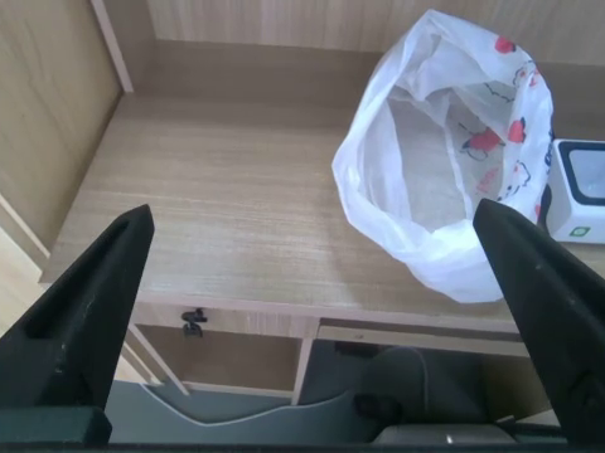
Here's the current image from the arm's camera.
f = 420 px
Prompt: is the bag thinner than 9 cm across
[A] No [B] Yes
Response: A

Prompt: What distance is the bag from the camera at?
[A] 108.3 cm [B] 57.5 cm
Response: B

